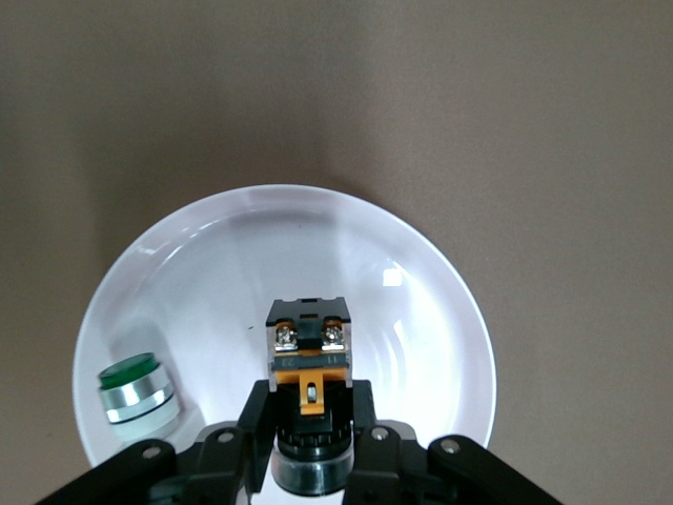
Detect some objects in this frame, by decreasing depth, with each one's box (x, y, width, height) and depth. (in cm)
1. white plate: [74, 185, 421, 280]; 18.4 cm
2. green push button: [99, 352, 60, 38]; 16.6 cm

